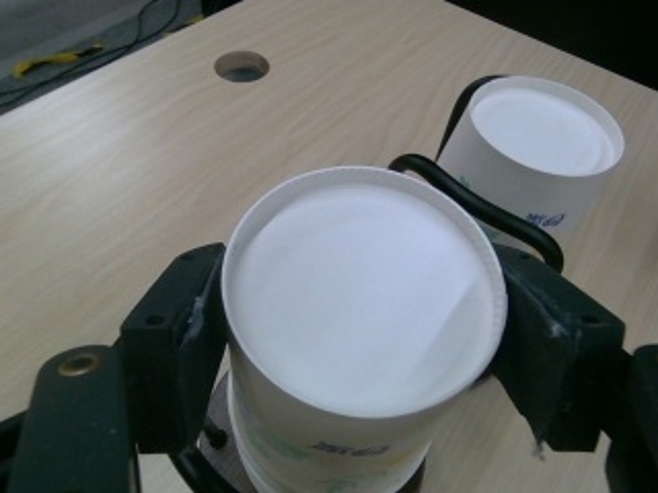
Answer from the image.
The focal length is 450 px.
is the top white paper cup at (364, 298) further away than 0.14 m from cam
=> Nope.
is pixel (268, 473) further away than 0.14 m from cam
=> Nope.
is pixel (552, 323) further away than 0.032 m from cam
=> Yep.
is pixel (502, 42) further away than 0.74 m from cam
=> Nope.
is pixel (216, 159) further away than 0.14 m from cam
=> Yep.
